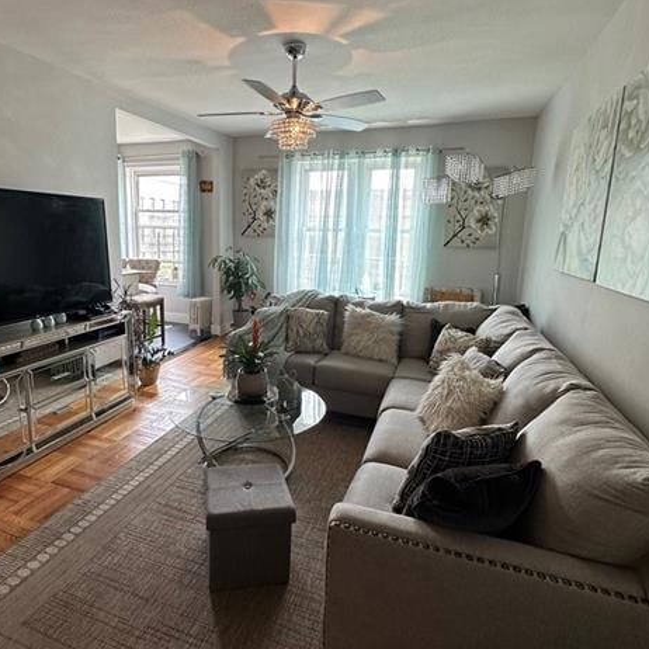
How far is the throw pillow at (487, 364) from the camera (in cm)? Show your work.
Endpoints: (468, 349), (501, 379)
True size ≈ 25.9 cm
Apparent size = √((501 − 468)² + (379 − 349)²) = 45 px
Focal length ≈ 450 px
Distance = focal length × true size ÷ apparent size = 450 × 25.9 ÷ 45 = 259.0 cm
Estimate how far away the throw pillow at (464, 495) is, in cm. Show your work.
Endpoints: (404, 508), (536, 497)
True size ≈ 37.6 cm
Apparent size = √((536 − 404)² + (508 − 497)²) = 132 px
Distance = focal length × true size ÷ apparent size = 450 × 37.6 ÷ 132 = 128.2 cm
